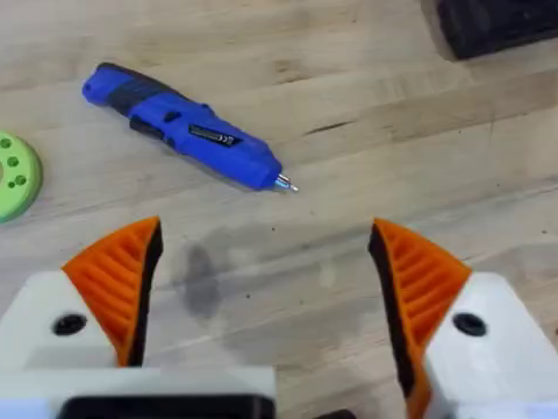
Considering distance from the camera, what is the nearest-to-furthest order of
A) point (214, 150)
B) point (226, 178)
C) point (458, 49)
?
point (214, 150) < point (226, 178) < point (458, 49)

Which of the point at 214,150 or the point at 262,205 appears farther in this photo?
the point at 262,205

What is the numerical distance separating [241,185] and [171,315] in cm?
14.5

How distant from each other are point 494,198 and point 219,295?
316 millimetres

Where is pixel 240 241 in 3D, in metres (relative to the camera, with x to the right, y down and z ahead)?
(-0.039, 0.032, 0.426)

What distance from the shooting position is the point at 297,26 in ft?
1.538

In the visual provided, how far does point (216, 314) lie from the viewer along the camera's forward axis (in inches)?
16.25

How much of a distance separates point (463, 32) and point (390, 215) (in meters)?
0.211

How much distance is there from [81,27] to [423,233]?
0.418 m

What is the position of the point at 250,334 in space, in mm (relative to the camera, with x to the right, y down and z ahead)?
(-28, 122, 415)

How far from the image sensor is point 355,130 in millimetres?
463

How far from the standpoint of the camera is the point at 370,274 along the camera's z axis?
1.455ft

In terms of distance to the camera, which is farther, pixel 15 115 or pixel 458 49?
pixel 458 49

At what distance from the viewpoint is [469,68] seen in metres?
0.496

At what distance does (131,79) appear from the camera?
396 mm

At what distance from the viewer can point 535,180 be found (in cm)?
48.9

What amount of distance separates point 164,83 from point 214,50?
65 mm

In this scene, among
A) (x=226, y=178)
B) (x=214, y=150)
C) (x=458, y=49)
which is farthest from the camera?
(x=458, y=49)

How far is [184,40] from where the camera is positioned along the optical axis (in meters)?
0.446

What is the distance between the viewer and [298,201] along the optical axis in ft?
1.449

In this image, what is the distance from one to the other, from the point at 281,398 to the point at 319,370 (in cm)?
4.5

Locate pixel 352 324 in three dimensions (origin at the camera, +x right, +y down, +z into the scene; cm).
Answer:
(7.4, 11.5, 43.4)

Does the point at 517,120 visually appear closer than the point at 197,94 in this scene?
No
